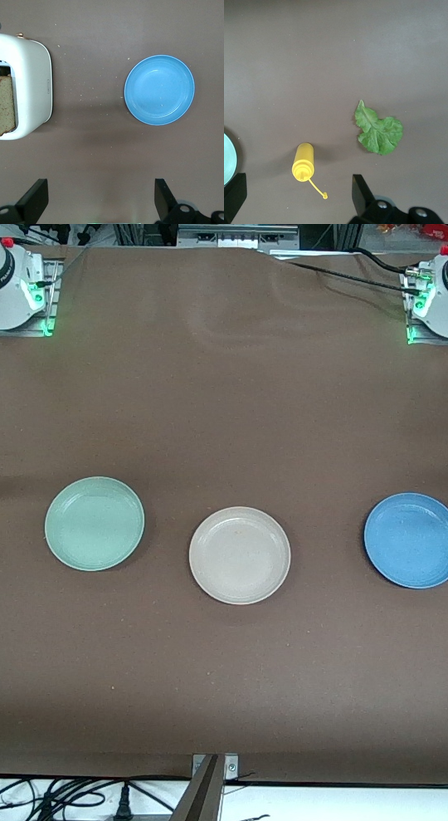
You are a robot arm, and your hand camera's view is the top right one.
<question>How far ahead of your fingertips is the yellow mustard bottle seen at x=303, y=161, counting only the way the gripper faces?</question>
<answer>~0.214 m</answer>
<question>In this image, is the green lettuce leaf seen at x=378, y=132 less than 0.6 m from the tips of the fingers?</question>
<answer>yes</answer>
